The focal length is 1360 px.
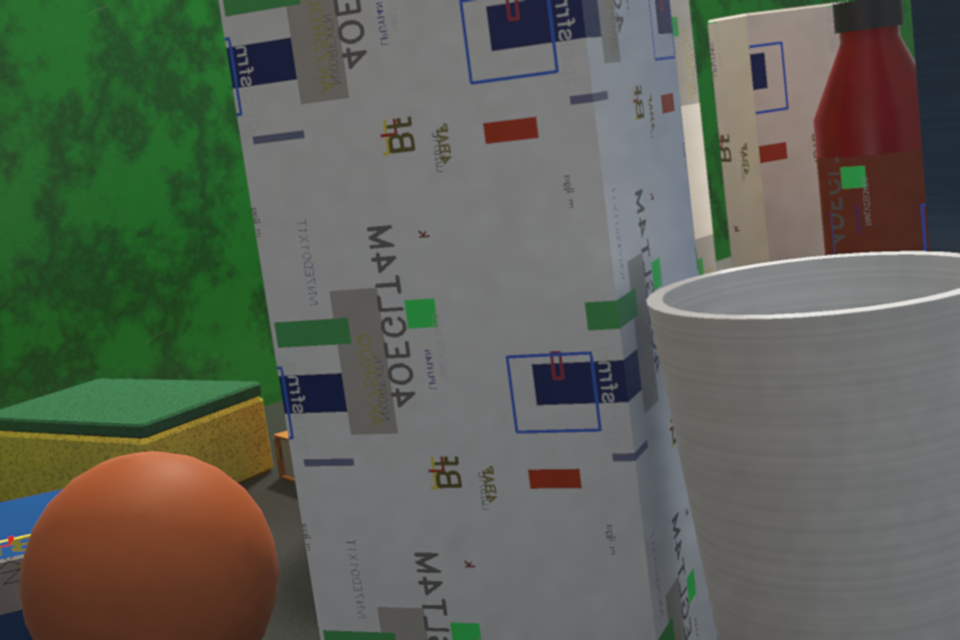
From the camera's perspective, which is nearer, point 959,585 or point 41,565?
point 959,585

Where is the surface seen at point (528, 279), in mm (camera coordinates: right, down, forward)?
(10, -8, 274)

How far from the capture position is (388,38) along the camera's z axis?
0.27 m

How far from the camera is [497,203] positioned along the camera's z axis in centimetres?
27.3

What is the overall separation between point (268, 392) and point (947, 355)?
0.91 metres

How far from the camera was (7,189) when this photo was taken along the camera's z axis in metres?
0.94

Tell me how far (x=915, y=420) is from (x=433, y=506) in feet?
0.35

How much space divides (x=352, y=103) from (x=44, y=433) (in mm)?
334

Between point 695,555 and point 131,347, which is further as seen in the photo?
point 131,347

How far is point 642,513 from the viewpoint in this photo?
10.85 inches

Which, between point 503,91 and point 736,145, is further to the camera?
point 736,145

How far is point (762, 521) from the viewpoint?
0.796ft

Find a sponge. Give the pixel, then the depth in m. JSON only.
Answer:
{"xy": [130, 425], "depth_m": 0.530}

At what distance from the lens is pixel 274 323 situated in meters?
0.30

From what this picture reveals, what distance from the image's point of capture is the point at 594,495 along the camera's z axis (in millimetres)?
278

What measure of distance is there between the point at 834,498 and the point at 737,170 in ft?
1.65

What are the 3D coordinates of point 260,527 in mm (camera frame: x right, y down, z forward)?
(-57, 54, 356)

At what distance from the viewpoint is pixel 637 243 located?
11.15 inches
